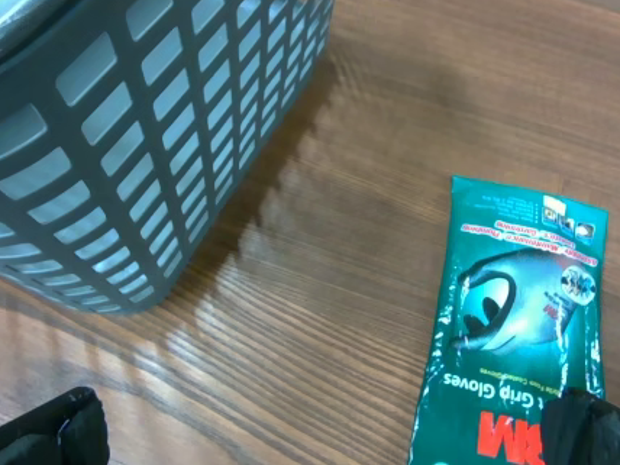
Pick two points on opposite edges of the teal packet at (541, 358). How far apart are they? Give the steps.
True size ≈ 12.9 cm
Opposite edges: (432, 340), (602, 368)
Size in the image = sqrt((602 - 432)^2 + (368 - 340)^2) = 172 px
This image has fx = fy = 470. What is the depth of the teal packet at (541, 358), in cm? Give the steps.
Distance = focal length * true size / size in the image = 470 * 12.9 / 172 = 35.2 cm
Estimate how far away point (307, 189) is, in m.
0.424
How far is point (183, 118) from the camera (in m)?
0.238
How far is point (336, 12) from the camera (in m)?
0.532
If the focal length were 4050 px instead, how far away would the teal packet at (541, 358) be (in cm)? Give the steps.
Distance = focal length * true size / size in the image = 4050 * 12.9 / 172 = 303.8 cm
